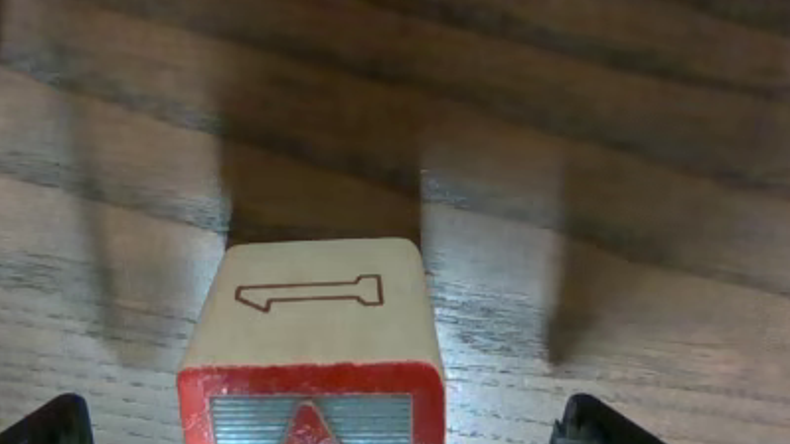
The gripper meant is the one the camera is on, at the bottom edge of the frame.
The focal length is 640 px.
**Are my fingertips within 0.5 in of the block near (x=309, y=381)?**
No.

